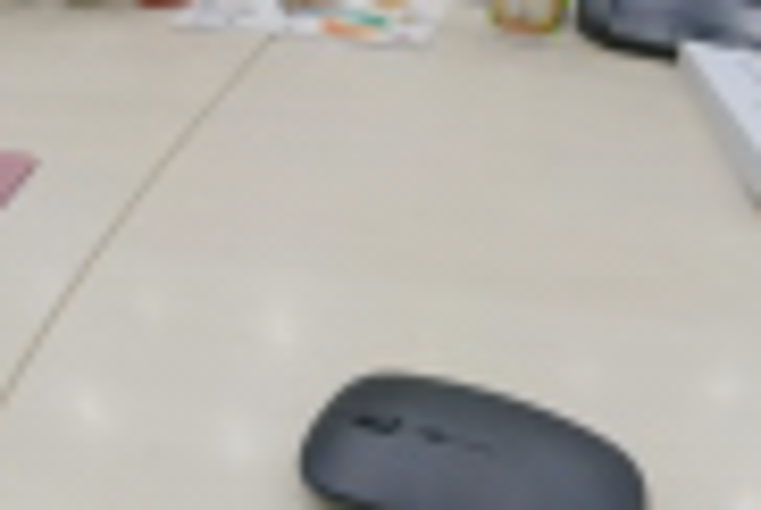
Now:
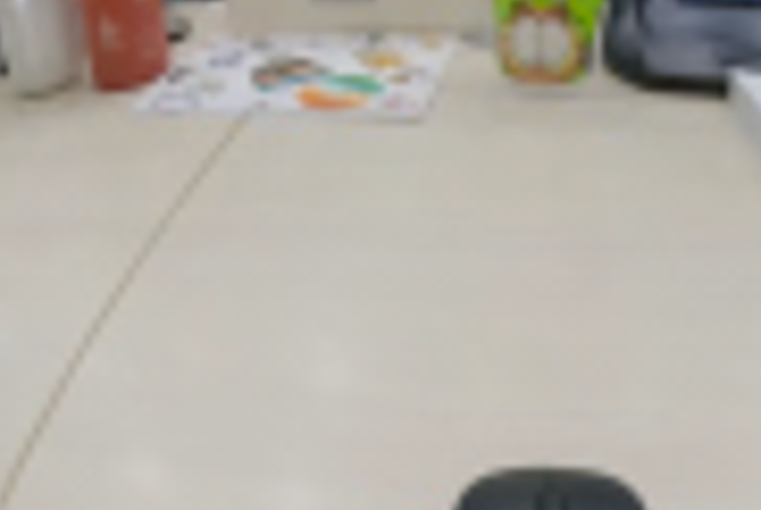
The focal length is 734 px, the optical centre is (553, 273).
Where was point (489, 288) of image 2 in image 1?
[473, 170]
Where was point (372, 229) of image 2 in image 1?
[383, 124]
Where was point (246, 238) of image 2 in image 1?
[281, 121]
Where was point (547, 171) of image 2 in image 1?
[523, 98]
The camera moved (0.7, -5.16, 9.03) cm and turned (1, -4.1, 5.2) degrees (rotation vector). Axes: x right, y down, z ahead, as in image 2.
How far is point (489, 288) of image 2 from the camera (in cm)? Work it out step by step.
Match in image 1: (473, 170)
Lens distortion: small
With the camera's turn undone = (473, 170) rotated by (-1, 4.1, -5.2) degrees = (518, 189)
Parallax in y = 189 - 288 = -99 px
Pixels from centre = 189 - 273 = -84 px
Depth = (focal length * move down - pixels from centre * move ahead) / parallax = (734 * (-5.16) - (-84) * 9.03) / (-99) = (-3787.44 - (-758.52)) / (-99) = -3028.92 / (-99) = 30.6 cm
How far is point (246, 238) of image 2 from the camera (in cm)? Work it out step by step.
Match in image 1: (281, 121)
Lens distortion: too large to triangulate
Depth ~ 32.1 cm
